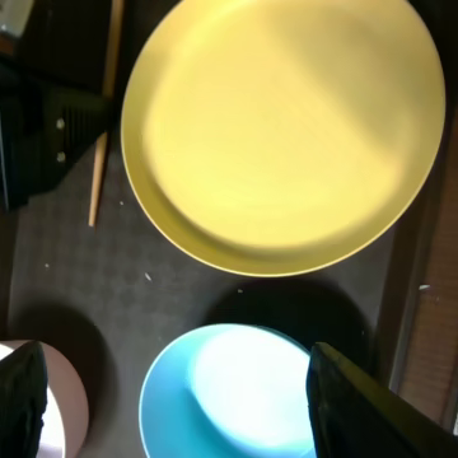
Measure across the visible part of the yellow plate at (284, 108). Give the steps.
Physical size ≈ 18.4 cm
Opposite edges: (122, 138), (440, 138)
Size in pixels = 440 - 122 = 318 px
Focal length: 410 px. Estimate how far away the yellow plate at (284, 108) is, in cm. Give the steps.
Depth = focal length × physical size / size in pixels = 410 × 18.4 / 318 = 23.7 cm
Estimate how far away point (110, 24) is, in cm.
29.9
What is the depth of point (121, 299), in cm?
30.1
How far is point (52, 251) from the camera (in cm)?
32.4
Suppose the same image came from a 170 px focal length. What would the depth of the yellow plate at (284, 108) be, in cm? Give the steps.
Depth = focal length × physical size / size in pixels = 170 × 18.4 / 318 = 9.8 cm
